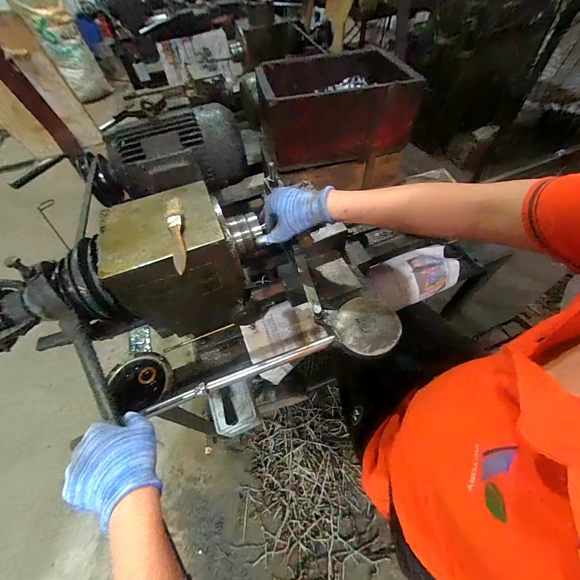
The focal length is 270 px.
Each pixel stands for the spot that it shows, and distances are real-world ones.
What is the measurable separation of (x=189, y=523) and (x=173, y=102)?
65.93 inches

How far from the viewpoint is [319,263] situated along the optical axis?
51.0cm

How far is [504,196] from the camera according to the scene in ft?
1.06

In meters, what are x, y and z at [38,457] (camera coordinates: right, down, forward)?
(-1.233, 0.823, 1.301)

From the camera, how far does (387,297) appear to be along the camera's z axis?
0.64 meters

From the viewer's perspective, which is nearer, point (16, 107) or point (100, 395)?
point (100, 395)

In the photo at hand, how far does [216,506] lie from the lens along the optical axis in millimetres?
1026

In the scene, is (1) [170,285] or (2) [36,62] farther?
(2) [36,62]

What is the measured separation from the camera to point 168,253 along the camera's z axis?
1.186 ft

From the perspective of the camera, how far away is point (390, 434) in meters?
0.45

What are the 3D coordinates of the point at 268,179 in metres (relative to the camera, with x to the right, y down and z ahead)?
(-0.042, -0.218, 0.523)

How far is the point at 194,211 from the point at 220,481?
111.5 cm

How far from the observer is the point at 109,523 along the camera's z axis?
0.24 metres

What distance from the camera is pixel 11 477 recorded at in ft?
4.00

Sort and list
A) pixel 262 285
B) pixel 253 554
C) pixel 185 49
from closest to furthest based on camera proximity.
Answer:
pixel 262 285 < pixel 253 554 < pixel 185 49

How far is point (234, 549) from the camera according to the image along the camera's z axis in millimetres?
942

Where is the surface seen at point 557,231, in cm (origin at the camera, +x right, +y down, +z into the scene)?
(28.1, -6.1, 27.9)

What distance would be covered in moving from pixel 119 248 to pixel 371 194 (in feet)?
1.20

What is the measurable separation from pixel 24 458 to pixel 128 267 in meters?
1.66

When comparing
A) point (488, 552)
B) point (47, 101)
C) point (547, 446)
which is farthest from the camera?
point (47, 101)

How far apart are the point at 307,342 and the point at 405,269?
29.4 centimetres

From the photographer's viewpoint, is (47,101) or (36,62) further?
(47,101)

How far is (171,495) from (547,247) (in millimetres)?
1363
